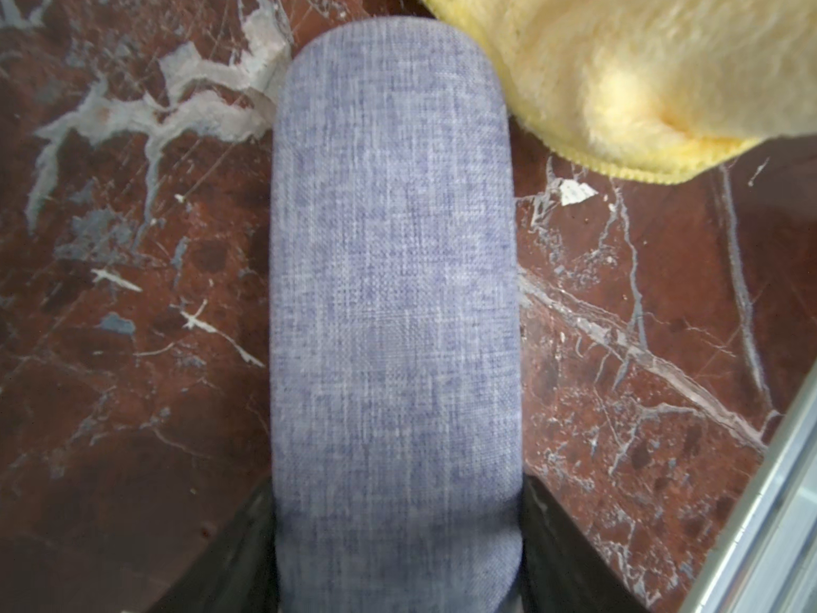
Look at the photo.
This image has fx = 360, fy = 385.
Q1. does the blue-grey eyeglass case at column 394, row 307 fall within 100 millimetres of gripper tips
Return a boolean.
A1. True

